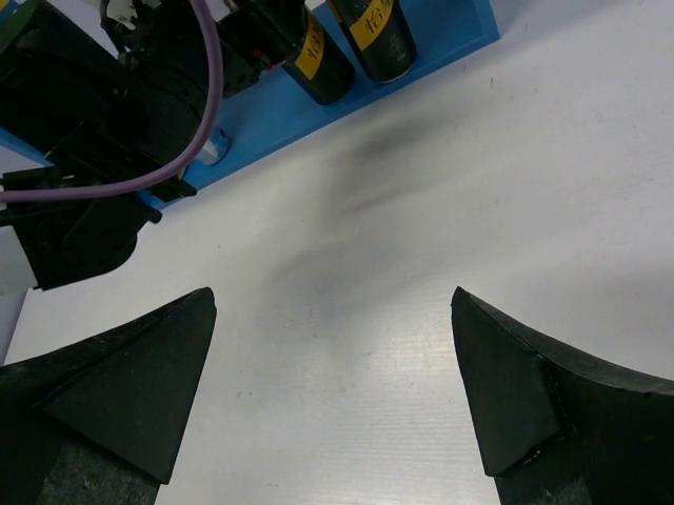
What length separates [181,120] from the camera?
27.5cm

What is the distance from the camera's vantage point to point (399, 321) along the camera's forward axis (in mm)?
341

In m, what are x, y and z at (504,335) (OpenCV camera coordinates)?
(0.038, 0.020, 0.099)

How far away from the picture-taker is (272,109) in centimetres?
52.0

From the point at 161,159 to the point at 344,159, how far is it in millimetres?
208

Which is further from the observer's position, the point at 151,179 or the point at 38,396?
the point at 151,179

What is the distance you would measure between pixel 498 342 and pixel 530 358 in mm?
17

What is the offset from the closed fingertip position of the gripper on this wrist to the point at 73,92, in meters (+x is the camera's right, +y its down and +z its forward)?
(-0.143, -0.105, 0.074)

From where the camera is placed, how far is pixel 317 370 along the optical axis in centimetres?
36.5

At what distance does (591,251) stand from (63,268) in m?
0.352

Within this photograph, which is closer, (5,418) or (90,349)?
(5,418)

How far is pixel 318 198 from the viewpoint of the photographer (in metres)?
0.436

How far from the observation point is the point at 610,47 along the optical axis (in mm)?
326

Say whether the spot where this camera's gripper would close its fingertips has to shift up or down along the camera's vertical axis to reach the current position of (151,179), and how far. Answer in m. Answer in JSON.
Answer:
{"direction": "up", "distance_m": 0.062}

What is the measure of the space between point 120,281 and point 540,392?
0.622 meters

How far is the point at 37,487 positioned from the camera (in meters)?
0.070

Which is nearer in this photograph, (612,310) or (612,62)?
(612,310)

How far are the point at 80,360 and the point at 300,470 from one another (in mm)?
304

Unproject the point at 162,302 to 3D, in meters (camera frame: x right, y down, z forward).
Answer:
(-0.230, 0.065, 0.518)

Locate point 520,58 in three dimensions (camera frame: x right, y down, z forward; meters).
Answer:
(0.156, -0.172, 0.366)

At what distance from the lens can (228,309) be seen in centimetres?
45.0

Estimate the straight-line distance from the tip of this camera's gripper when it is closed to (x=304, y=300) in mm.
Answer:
254

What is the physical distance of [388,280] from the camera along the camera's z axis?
1.181ft

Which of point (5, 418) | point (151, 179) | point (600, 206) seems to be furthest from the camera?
point (600, 206)

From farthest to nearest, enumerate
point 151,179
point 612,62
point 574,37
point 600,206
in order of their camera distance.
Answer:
point 574,37 > point 612,62 > point 600,206 > point 151,179

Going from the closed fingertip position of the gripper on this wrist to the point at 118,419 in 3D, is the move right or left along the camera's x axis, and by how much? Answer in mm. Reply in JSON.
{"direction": "left", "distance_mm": 44}

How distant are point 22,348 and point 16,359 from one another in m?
0.019
